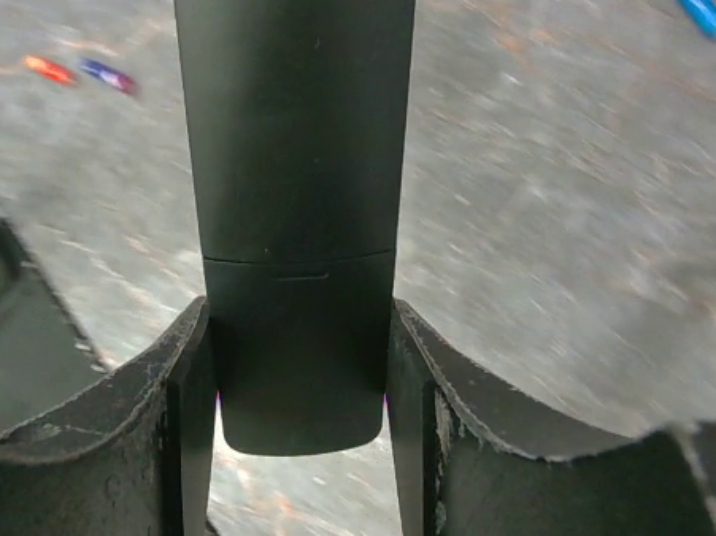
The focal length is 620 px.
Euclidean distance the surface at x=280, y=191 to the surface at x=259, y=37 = 27 mm
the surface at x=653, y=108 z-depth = 304 mm
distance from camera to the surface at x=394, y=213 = 119 mm
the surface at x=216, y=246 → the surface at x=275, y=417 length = 46 mm
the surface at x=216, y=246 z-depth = 113 mm
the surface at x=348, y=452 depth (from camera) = 322 mm
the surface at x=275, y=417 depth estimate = 139 mm
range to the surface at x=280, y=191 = 108 mm
